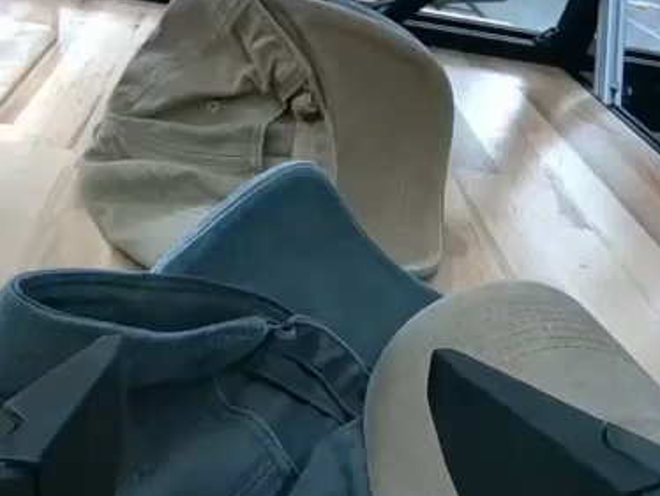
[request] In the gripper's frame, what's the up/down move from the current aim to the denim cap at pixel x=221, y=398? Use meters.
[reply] Down 0.064 m.
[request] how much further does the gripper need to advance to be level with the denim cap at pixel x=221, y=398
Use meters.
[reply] ~0.095 m.
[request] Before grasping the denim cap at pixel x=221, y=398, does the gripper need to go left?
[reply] Yes.
